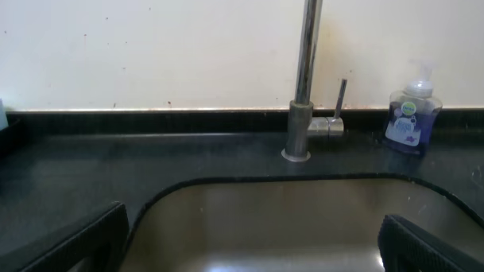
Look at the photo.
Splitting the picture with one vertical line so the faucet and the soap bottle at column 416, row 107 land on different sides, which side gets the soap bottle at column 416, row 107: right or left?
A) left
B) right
B
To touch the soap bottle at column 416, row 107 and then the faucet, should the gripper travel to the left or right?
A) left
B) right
A
